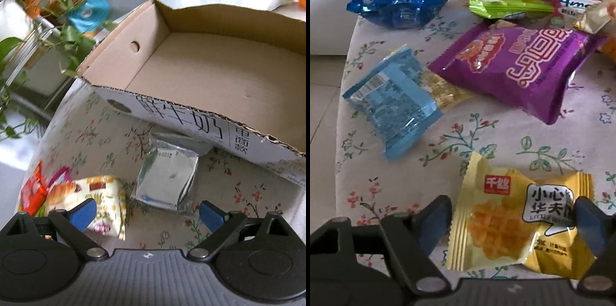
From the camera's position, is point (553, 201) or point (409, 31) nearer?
point (553, 201)

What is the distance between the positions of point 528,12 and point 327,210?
48.7 centimetres

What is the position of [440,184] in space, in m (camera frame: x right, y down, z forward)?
(-0.014, 0.020, 0.179)

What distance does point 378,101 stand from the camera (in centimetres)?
19.1

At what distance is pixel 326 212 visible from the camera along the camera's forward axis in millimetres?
496

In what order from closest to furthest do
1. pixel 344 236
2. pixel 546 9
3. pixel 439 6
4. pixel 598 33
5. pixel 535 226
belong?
1. pixel 344 236
2. pixel 535 226
3. pixel 598 33
4. pixel 546 9
5. pixel 439 6

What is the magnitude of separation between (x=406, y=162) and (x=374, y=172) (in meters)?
0.02

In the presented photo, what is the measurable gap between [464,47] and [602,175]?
0.447 feet

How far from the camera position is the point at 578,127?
0.18 metres

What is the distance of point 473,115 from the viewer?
7.83 inches

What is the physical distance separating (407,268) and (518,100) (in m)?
0.13

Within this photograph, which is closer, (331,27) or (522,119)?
(522,119)

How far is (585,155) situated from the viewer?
6.92 inches

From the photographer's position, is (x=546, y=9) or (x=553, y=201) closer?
(x=553, y=201)

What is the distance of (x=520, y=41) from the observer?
0.586ft

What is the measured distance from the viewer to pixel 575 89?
199mm

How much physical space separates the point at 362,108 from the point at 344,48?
0.52 metres

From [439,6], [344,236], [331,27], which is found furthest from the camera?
[331,27]

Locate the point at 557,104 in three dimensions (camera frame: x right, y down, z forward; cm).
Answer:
(5.5, -2.8, 15.5)

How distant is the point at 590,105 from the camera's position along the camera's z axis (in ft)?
0.63

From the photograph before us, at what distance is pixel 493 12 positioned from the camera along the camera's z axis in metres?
0.21

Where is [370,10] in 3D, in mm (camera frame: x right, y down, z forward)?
(-92, -130, 232)

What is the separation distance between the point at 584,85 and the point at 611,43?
40 millimetres
